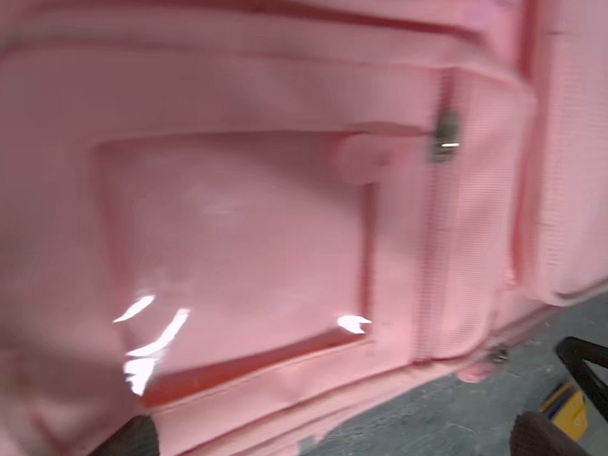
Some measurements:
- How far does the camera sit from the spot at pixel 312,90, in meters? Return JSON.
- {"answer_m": 0.098}
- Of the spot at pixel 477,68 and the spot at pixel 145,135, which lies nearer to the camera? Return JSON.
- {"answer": "spot at pixel 145,135"}
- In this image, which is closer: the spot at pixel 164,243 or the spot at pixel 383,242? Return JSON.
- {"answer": "spot at pixel 164,243"}
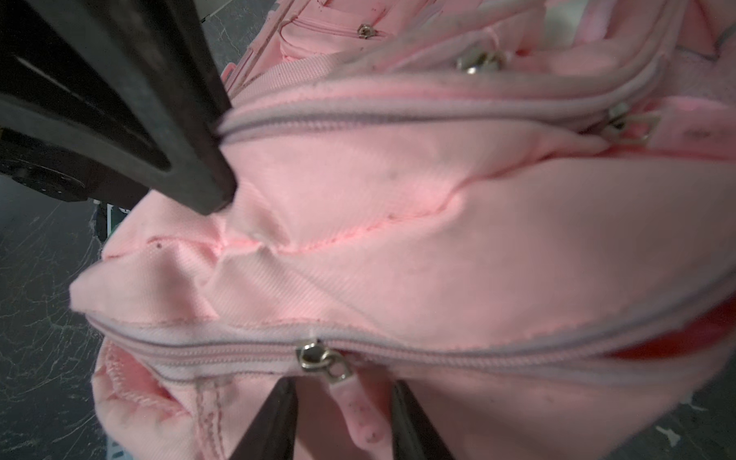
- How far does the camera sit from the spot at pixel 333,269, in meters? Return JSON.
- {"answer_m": 0.072}
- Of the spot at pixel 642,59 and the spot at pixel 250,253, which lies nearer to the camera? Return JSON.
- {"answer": "spot at pixel 250,253"}
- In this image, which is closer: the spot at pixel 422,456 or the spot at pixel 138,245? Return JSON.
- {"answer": "spot at pixel 422,456"}
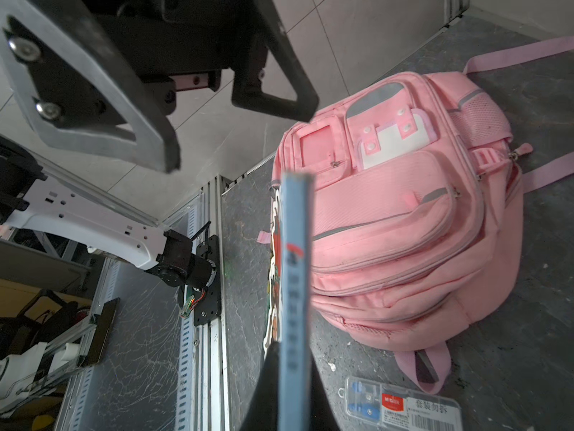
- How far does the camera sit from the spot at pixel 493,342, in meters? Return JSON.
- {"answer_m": 0.268}
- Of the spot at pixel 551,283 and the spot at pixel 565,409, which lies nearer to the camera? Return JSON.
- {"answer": "spot at pixel 565,409"}
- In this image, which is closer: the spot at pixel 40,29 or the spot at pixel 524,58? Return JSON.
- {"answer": "spot at pixel 40,29"}
